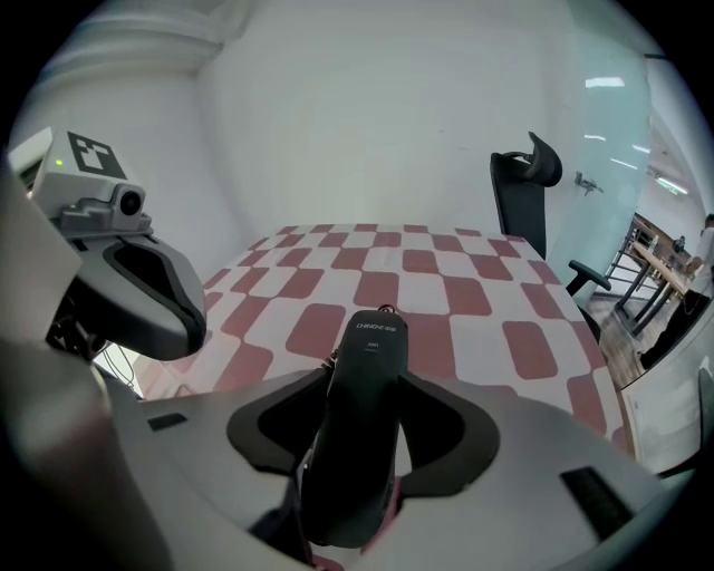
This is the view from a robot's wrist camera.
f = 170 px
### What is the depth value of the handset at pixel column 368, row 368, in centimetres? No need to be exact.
11 centimetres.

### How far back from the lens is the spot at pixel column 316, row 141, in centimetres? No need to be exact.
75 centimetres.

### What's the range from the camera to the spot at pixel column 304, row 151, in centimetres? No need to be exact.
79 centimetres.

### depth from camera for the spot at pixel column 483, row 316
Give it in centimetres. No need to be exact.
20 centimetres.

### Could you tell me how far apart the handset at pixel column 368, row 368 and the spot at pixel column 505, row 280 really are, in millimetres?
294 millimetres.

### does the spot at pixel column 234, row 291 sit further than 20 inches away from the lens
No.

